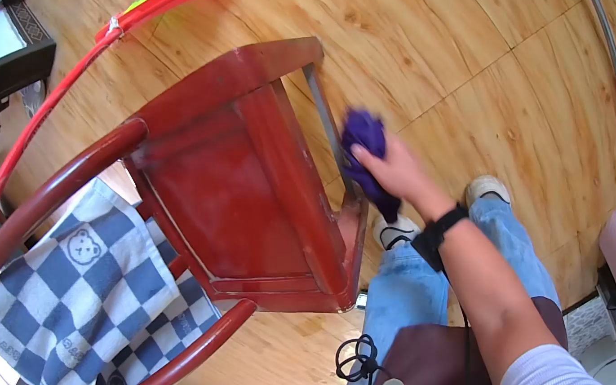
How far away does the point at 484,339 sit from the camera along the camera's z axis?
0.235 m

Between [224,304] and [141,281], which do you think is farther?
[224,304]

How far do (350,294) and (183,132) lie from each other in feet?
1.011

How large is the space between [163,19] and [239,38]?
0.718ft

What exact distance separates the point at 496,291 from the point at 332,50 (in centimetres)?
48.6

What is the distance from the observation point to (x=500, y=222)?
1.407 feet

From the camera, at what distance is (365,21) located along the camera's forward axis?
444 mm

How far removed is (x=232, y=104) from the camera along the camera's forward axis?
0.869ft

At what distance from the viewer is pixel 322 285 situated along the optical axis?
1.177ft

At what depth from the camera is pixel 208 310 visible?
569 mm

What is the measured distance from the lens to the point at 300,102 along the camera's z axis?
56.6 centimetres

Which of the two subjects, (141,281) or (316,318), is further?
(316,318)

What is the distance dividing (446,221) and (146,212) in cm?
42.2

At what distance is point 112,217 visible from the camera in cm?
31.5

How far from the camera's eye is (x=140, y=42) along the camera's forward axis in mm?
535

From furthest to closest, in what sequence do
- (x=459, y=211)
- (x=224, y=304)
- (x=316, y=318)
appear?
(x=316, y=318) → (x=224, y=304) → (x=459, y=211)

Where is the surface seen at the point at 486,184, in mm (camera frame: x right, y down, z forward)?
(388, -25, 511)

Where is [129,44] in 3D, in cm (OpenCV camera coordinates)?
(-47.0, -40.5, 54.0)

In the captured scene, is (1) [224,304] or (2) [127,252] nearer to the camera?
(2) [127,252]

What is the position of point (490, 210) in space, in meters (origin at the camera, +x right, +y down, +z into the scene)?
(0.368, 0.029, 0.467)

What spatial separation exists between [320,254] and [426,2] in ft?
1.613

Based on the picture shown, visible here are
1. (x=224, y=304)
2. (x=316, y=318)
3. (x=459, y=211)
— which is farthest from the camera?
(x=316, y=318)

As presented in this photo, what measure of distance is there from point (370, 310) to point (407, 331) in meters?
0.122
